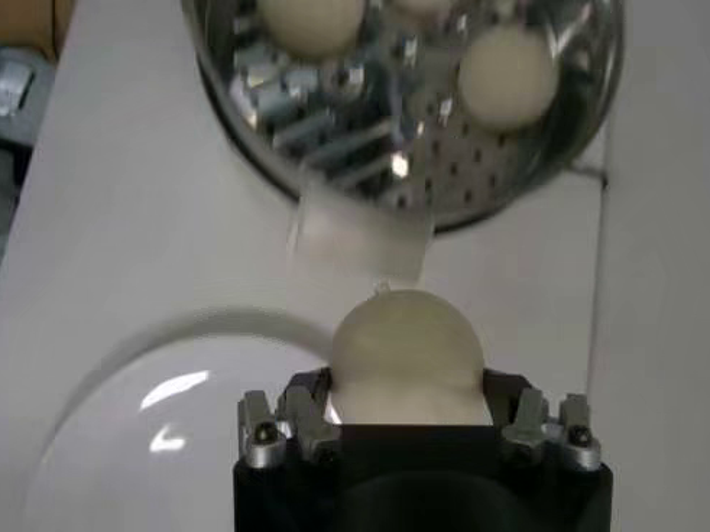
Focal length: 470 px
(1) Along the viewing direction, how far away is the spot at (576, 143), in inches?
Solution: About 12 in.
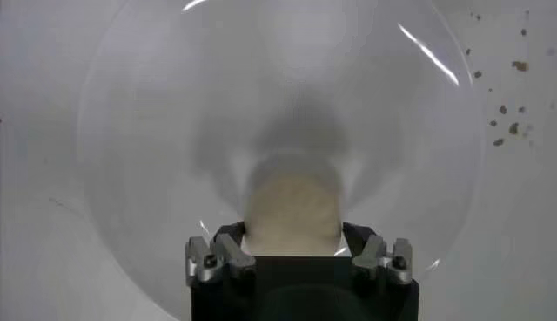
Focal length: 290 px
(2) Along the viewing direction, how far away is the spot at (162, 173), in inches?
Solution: About 9 in.
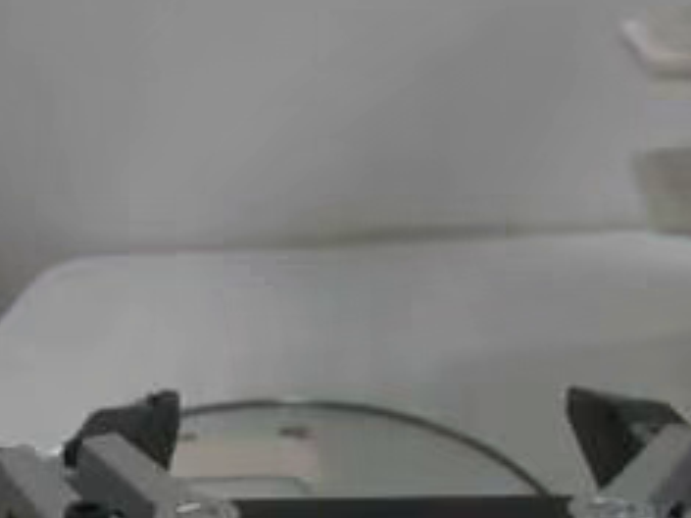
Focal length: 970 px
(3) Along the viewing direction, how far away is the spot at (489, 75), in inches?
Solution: About 26 in.
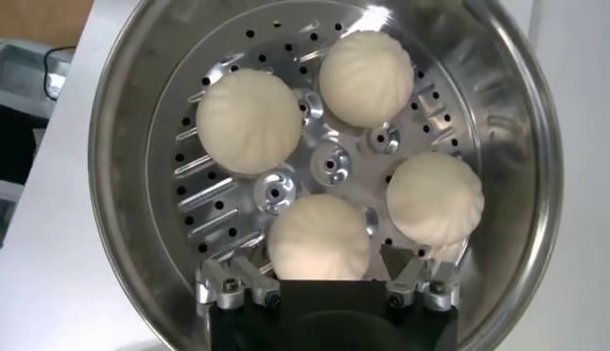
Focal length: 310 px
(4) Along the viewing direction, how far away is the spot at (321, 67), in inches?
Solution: About 10 in.
